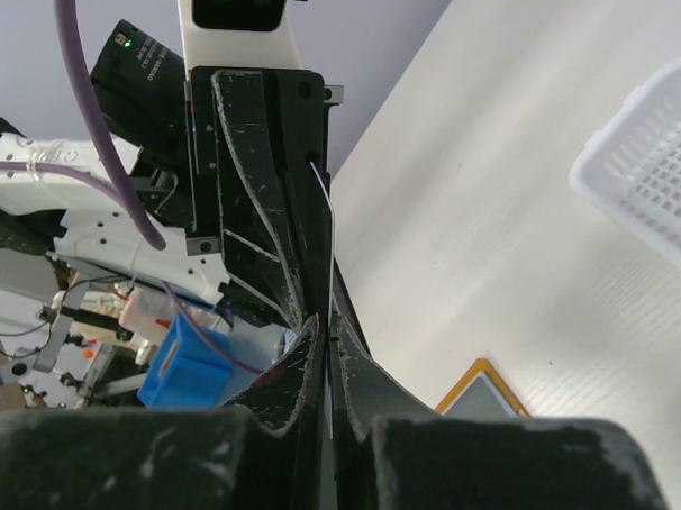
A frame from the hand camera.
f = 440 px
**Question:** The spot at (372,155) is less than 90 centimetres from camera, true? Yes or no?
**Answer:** Yes

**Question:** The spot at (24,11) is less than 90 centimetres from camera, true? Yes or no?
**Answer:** Yes

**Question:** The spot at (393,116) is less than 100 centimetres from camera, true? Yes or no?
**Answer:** Yes

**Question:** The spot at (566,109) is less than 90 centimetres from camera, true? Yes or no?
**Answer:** Yes

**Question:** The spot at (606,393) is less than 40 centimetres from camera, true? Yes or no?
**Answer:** Yes

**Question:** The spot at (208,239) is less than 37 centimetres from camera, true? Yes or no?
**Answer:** Yes

